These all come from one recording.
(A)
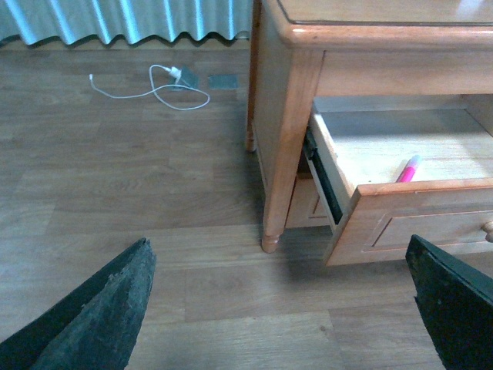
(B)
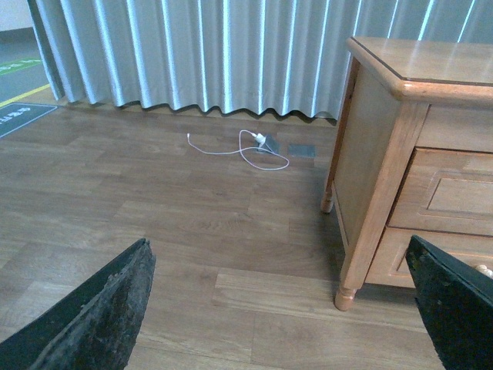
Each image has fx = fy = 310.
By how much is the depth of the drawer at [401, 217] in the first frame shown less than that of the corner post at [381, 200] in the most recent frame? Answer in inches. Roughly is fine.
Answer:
7
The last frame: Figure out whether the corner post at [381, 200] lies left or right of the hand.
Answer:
right
